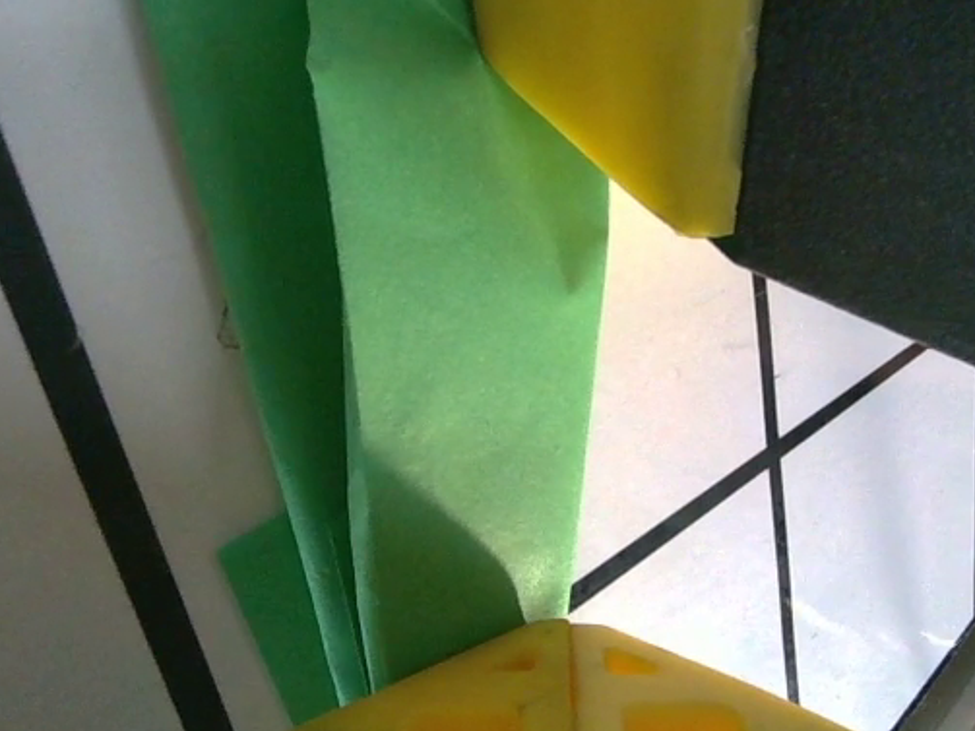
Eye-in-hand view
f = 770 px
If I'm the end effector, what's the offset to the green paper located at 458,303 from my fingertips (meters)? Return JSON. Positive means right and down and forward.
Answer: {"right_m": -0.011, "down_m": -0.044, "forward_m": 0.008}
